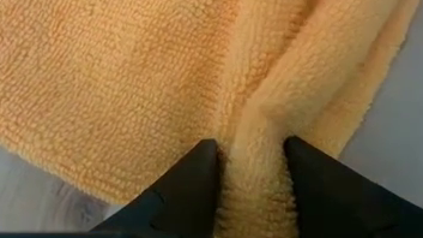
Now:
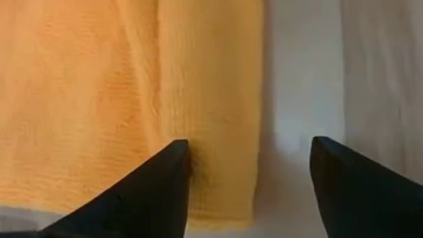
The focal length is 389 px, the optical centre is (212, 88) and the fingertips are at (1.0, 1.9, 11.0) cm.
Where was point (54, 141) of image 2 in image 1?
[68, 75]
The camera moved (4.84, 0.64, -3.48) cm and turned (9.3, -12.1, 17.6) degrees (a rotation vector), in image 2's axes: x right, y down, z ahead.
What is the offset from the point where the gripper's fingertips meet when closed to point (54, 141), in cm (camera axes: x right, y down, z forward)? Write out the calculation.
Same point in image 1: (68, 75)
Lens distortion: small
Without the rotation = (68, 75) rotated by (-9.3, 12.1, -17.6) degrees = (165, 167)
Parallax in x = 165 - 54 = 111 px
Pixels from centre = 165 - 212 = -47 px
Depth = (focal length × move right - pixels from centre × move ahead) / parallax = (389 × 4.84 - (-47) × (-3.48)) / 111 = (1882.76 - 163.56) / 111 = 1719.2 / 111 = 15.5 cm
Right of the camera = (x - centre x) × depth / focal length = (54 - 212) × 15.5 / 389 = -6.3 cm
Down from the camera = (y - centre y) × depth / focal length = (141 - 88) × 15.5 / 389 = 2.1 cm
Offset = (right, down, depth) - fingertips = (-6.3, 2.1, 15.5) - (1.0, 1.9, 11.0) = (-7.3, 0.2, 4.5) cm
Between the fingers? no
